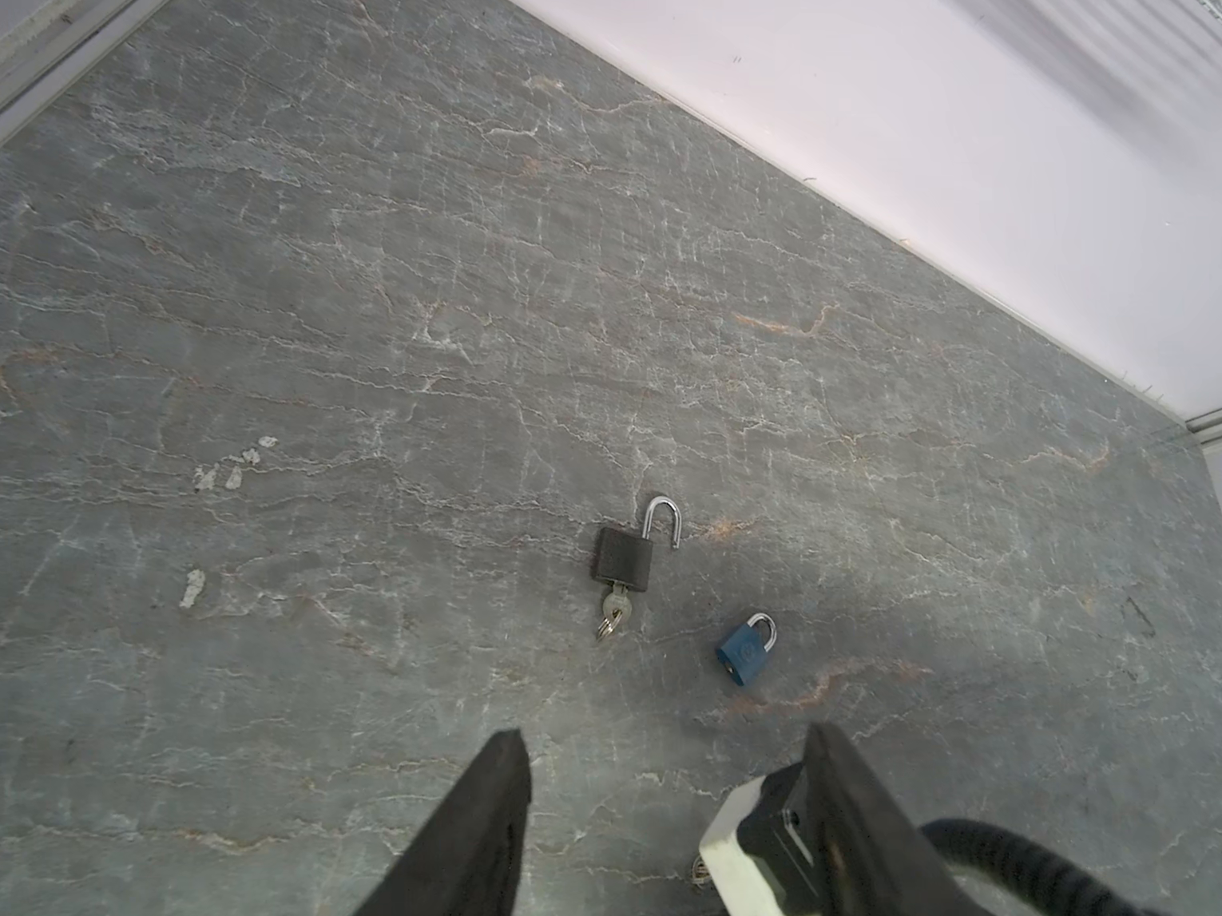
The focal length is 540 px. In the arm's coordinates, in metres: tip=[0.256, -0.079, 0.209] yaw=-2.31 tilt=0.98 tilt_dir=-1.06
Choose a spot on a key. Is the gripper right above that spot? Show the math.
Key: pixel (617, 604)
Where the gripper would land: (472, 746)
Error right in the picture ≈ 0.069 m
Error up in the picture ≈ 0.067 m
Picture right, in the arm's axes = (cos(yaw), sin(yaw)) = (cos(-2.31), sin(-2.31)) = (-0.674, -0.739)
Picture up, in the arm's axes = (-sin(yaw), cos(yaw)) = (0.739, -0.674)
Move = error right × picture right + error up × picture up = 0.069 × (-0.674, -0.739) + 0.067 × (0.739, -0.674) = (0.003, -0.096) m
New position = tip + move = (0.256, -0.079) + (0.003, -0.096) = (0.259, -0.175) m
Length of the move = √(0.003² + (-0.096)²) = 0.096 m
Lined up (within 0.02 m)? 0.096 ≥ 0.02, so no
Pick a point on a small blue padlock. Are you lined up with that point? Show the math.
Small blue padlock: pixel (745, 650)
Where the gripper would land: (472, 746)
Error right in the picture ≈ 0.148 m
Error up in the picture ≈ 0.046 m
Picture right, in the arm's axes = (cos(yaw), sin(yaw)) = (cos(-2.31), sin(-2.31)) = (-0.674, -0.739)
Picture up, in the arm's axes = (-sin(yaw), cos(yaw)) = (0.739, -0.674)
Move = error right × picture right + error up × picture up = 0.148 × (-0.674, -0.739) + 0.046 × (0.739, -0.674) = (-0.066, -0.140) m
New position = tip + move = (0.256, -0.079) + (-0.066, -0.140) = (0.190, -0.219) m
Length of the move = √((-0.066)² + (-0.140)²) = 0.155 m
Lined up (within 0.02 m)? 0.155 ≥ 0.02, so no
